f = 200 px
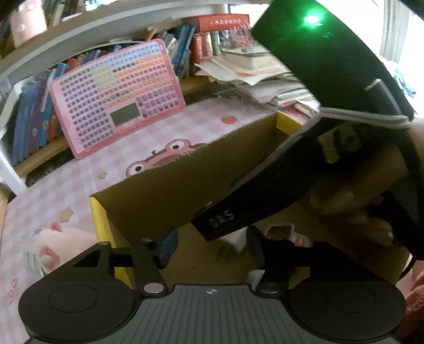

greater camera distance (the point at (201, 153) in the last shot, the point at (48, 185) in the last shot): point at (48, 185) in the last shot
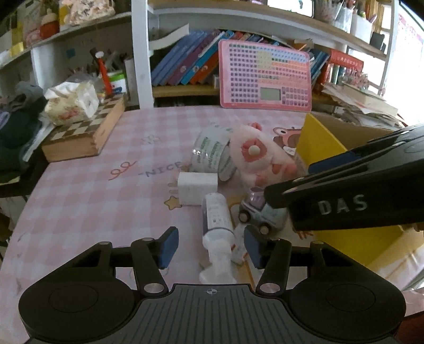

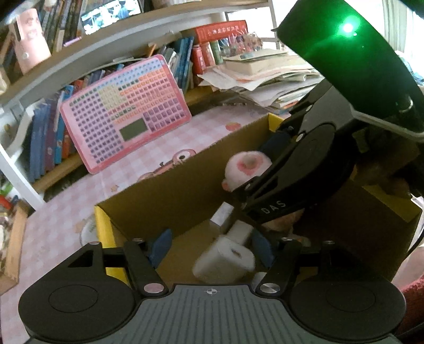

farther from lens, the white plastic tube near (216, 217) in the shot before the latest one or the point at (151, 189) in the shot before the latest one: point at (151, 189) in the shot before the latest one
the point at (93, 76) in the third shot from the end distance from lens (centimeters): 35.5
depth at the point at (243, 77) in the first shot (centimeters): 39.8
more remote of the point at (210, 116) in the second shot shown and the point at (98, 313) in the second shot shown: point at (210, 116) in the second shot shown
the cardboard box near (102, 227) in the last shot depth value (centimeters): 16.2
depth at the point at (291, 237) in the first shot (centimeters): 19.1
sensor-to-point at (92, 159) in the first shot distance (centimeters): 39.0
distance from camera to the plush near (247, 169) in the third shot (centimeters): 19.7
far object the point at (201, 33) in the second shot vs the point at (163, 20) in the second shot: point at (163, 20) in the second shot
